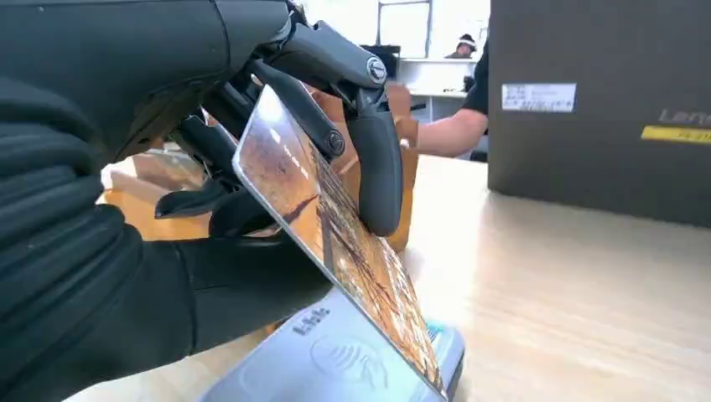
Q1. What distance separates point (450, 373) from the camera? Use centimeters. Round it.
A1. 16 centimeters.

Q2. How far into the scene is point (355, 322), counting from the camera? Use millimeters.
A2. 188 millimeters.

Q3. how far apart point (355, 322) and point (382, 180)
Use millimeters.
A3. 85 millimeters.

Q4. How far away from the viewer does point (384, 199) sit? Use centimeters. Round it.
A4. 14 centimeters.

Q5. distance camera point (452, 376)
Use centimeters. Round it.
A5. 16 centimeters.

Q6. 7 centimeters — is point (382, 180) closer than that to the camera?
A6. No.

